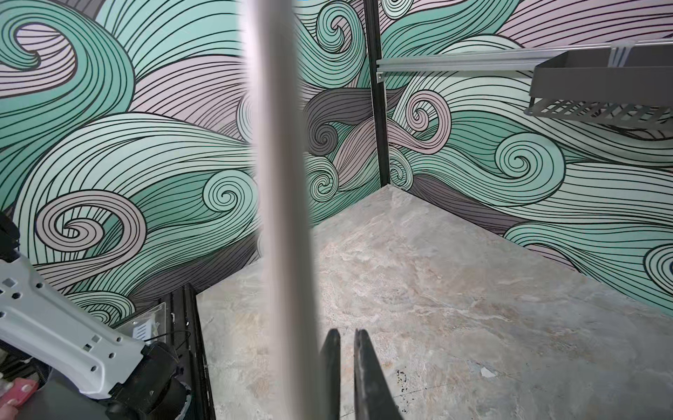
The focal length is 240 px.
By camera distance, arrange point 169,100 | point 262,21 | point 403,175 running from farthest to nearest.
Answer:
point 403,175 → point 169,100 → point 262,21

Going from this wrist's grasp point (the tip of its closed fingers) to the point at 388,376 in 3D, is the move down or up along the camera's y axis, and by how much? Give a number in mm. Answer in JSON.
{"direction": "down", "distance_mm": 227}

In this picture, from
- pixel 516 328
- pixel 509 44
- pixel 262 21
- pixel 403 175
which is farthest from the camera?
pixel 403 175

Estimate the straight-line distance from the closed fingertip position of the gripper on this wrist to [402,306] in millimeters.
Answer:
459

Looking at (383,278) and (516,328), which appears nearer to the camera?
(516,328)

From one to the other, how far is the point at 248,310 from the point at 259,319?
0.134 ft

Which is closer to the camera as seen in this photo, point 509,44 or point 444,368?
point 444,368

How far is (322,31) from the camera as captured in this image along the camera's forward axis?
63.9 centimetres

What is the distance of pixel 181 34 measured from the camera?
48.6 cm

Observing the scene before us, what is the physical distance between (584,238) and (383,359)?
47.8 cm

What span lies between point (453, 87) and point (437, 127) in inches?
4.28

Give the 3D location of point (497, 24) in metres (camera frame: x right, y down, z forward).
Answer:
(0.299, -0.341, 0.471)

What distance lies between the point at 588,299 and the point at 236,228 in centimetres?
83.4

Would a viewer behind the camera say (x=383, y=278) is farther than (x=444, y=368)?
Yes

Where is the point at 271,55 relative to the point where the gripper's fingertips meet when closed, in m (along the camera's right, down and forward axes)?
(-0.019, -0.089, -0.030)

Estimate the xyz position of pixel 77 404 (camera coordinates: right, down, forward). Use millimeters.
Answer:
(-344, 237, 303)

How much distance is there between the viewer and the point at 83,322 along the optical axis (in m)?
0.29

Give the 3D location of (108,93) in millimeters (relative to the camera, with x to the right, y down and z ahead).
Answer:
(-461, -205, 459)

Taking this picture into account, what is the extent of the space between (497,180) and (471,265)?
0.21 m

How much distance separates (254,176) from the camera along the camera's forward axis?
0.68m

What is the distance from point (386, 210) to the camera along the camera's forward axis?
793mm

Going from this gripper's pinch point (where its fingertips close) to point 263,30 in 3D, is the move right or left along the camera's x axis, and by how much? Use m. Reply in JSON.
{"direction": "left", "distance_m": 0.021}

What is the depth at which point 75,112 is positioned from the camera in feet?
1.46

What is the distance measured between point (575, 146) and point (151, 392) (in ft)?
2.64

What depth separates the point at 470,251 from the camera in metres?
0.60

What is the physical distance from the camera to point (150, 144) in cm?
52.1

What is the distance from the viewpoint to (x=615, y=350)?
0.39 m
